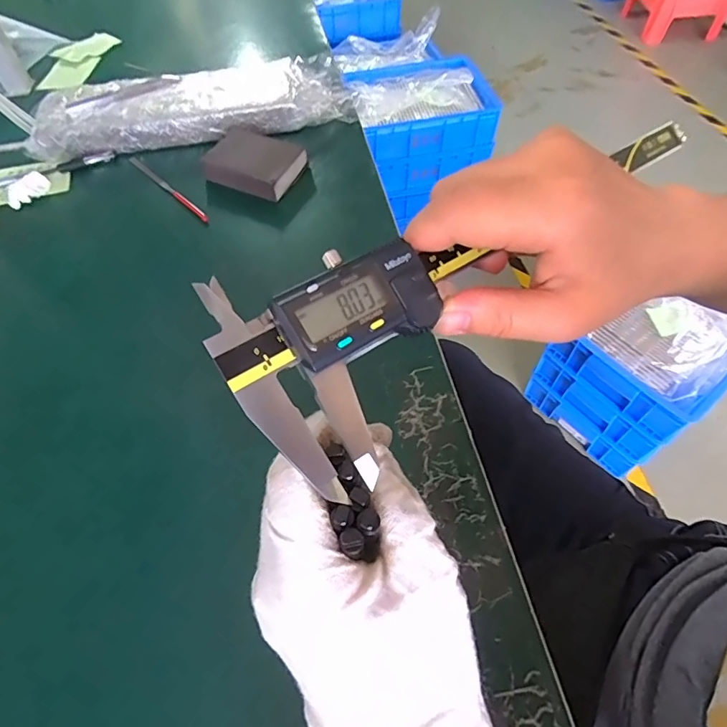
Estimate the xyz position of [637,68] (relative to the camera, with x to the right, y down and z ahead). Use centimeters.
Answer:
(110.5, -119.2, 190.6)

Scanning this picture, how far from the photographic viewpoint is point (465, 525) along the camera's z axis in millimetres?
322

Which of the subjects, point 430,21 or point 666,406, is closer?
point 666,406

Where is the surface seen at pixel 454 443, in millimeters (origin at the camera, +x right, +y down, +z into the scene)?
(68, 60, 353)

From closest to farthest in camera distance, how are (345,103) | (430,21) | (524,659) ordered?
(524,659)
(345,103)
(430,21)

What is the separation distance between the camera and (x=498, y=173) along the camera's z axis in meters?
0.170

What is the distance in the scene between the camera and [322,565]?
5.90 inches

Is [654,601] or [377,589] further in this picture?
[654,601]

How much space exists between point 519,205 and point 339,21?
5.346ft

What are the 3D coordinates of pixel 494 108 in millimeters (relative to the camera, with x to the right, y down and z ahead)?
(324, -631, 1169)

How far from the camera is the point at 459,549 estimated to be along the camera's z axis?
0.314 metres

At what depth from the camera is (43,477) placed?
0.696 metres

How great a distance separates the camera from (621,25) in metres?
2.091

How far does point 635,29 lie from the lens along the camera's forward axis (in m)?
2.074

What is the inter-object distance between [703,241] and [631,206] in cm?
4.4

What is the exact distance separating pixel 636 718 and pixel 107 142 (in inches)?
27.40

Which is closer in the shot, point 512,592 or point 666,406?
point 512,592

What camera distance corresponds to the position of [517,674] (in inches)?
10.80

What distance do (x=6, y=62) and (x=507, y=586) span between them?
0.822 meters

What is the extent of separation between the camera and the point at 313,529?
0.507 feet

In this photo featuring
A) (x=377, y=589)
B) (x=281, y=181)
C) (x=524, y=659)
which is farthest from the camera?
(x=281, y=181)

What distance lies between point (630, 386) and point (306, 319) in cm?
86.9

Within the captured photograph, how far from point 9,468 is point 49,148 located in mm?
446
